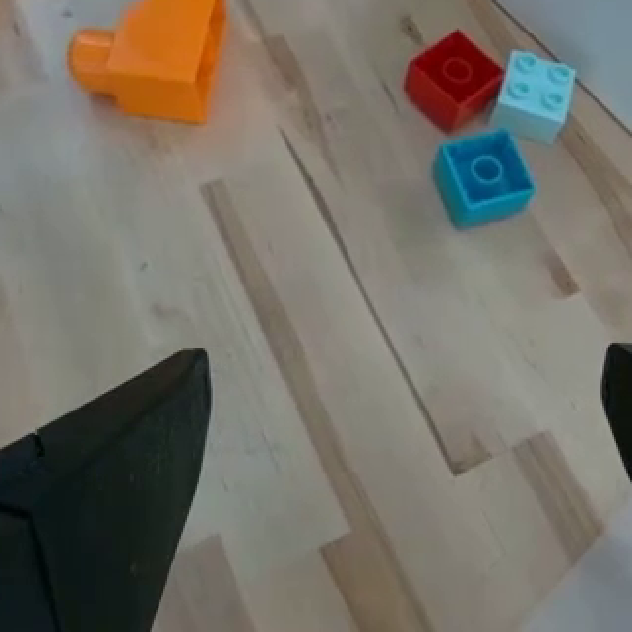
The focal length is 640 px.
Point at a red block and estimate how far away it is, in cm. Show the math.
Pixel: (453, 81)
Edges: (423, 109), (482, 51)
Size in the image = sqrt((482 - 423)^2 + (109 - 51)^2) = 83 px
Physical size ≈ 3.7 cm
Distance = focal length * physical size / size in the image = 640 * 3.7 / 83 = 28.5 cm
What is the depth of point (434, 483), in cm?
24.3
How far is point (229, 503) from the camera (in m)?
0.234
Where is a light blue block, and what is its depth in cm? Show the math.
Pixel: (536, 93)
Edges: (523, 137), (546, 61)
Size in the image = sqrt((546 - 523)^2 + (137 - 61)^2) = 79 px
Physical size ≈ 3.6 cm
Distance = focal length * physical size / size in the image = 640 * 3.6 / 79 = 29.2 cm
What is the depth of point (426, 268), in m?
0.275
